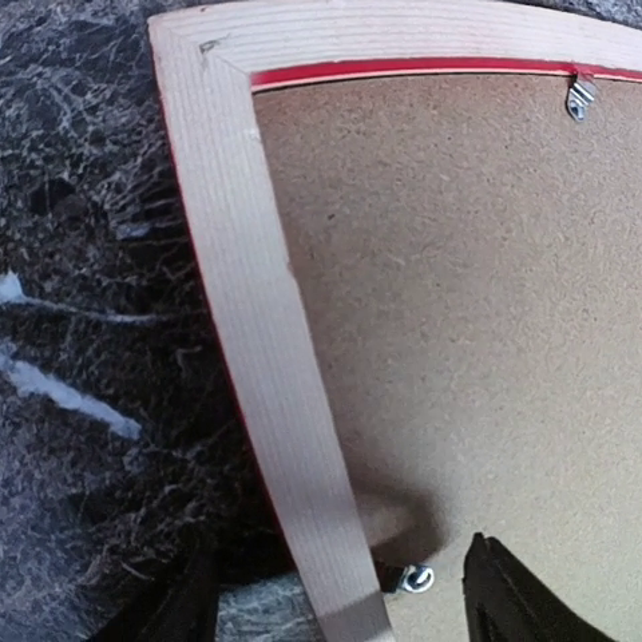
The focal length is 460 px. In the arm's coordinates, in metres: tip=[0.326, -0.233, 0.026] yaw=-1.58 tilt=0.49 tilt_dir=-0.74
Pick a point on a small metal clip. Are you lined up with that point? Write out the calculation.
Small metal clip: at (581, 92)
Where the gripper would land: (341, 565)
Error right in the picture ≈ 0.075 m
Error up in the picture ≈ 0.118 m
Picture right, in the arm's axes = (cos(yaw), sin(yaw)) = (cos(-1.58), sin(-1.58)) = (-0.009, -1.000)
Picture up, in the arm's axes = (-sin(yaw), cos(yaw)) = (1.000, -0.009)
Move = error right · picture right + error up · picture up = 0.075 · (-0.009, -1.000) + 0.118 · (1.000, -0.009) = (0.117, -0.076) m
Goal = tip + move = (0.326, -0.233) + (0.117, -0.076) = (0.443, -0.309) m
Distance to move = √(0.117² + (-0.076)²) = 0.140 m
Lined up (within 0.02 m)? 0.140 ≥ 0.02, so no
